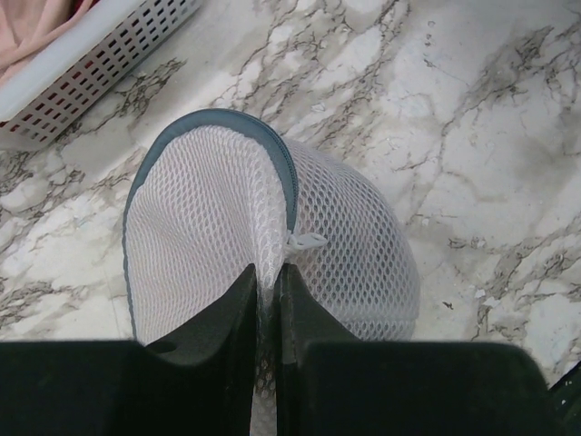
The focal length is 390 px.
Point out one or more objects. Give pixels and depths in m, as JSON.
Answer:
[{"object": "laundry bag", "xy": [209, 209], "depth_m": 0.167}]

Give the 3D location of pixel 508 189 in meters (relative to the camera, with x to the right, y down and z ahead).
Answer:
(0.171, -0.022, 0.308)

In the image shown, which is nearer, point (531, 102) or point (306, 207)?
point (306, 207)

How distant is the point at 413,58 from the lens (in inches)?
12.77

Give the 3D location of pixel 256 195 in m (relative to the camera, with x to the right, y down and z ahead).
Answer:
(-0.012, -0.008, 0.140)

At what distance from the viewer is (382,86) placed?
0.321 m

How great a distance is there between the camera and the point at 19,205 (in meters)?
0.305

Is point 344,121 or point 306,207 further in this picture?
point 344,121

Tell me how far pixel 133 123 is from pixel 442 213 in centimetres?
25.5

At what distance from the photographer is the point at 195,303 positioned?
17.5 cm

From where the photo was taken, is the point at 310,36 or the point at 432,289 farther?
the point at 310,36

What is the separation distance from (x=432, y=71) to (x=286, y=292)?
0.921ft

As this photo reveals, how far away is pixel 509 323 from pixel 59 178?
36.5 cm

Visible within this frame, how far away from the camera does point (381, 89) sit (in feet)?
1.051

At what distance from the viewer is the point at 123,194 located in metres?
0.307

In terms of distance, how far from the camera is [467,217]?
0.305m

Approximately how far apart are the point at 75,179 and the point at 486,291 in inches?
12.97

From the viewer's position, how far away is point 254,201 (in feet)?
0.461
